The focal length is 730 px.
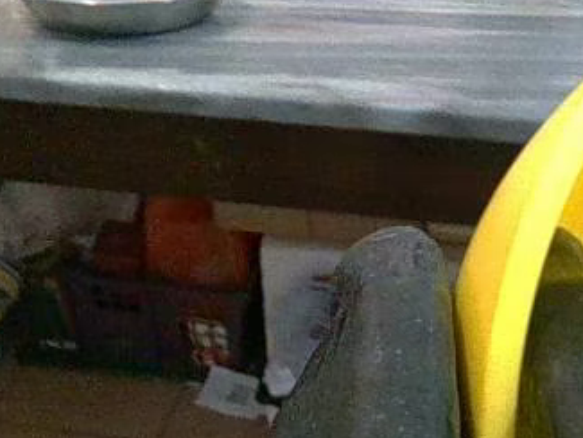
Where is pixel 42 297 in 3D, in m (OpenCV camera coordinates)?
(-0.390, 0.123, 1.218)

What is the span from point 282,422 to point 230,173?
425 millimetres

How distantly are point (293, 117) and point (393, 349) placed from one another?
14.74 inches

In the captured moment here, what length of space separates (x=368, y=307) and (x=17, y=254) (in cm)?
117.8

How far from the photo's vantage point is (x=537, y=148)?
0.233 ft

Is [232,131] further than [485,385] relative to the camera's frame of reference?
Yes

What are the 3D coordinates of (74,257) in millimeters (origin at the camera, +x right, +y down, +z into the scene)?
(-337, 60, 1202)

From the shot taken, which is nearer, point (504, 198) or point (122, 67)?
point (504, 198)

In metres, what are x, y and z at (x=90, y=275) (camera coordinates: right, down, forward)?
(-0.306, 0.086, 1.178)

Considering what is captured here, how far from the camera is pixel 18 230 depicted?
1164 mm

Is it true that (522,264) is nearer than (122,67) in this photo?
Yes

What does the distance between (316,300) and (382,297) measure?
0.92m

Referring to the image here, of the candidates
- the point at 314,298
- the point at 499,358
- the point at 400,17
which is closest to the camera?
the point at 499,358

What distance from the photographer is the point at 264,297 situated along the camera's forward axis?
1.08 m

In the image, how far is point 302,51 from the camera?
495mm

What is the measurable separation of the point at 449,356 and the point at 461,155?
37.2 cm

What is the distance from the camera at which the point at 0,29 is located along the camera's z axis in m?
0.54

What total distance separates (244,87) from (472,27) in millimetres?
206

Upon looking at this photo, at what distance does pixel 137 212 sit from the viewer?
3.953ft

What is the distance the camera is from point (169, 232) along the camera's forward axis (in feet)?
3.68

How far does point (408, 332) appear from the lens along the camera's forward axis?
6.6cm

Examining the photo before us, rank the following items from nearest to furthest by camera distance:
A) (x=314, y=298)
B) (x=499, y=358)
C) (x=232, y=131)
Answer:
(x=499, y=358)
(x=232, y=131)
(x=314, y=298)

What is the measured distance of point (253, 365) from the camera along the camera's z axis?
1210mm
